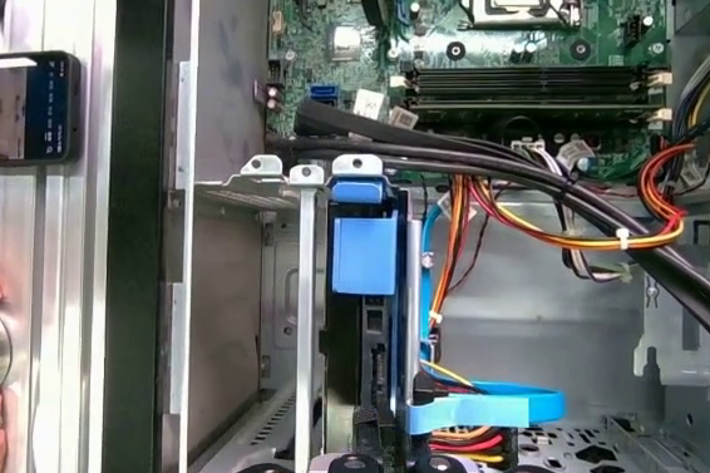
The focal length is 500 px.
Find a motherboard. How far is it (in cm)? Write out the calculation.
Position in the image: (503, 33)
Endpoints: (269, 52), (667, 52)
Size in pixels = 667 - 269 = 398 px
Physical size ≈ 24.4 cm
Depth = focal length · physical size / size in pixels = 500 · 24.4 / 398 = 30.7 cm
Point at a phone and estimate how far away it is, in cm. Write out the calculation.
Position in the image: (19, 107)
Endpoints: (18, 54), (18, 164)
Size in pixels = 164 - 54 = 110 px
Physical size ≈ 7.8 cm
Depth = focal length · physical size / size in pixels = 500 · 7.8 / 110 = 35.5 cm
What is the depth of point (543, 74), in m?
0.295
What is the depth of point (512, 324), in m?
0.315
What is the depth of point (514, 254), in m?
0.316
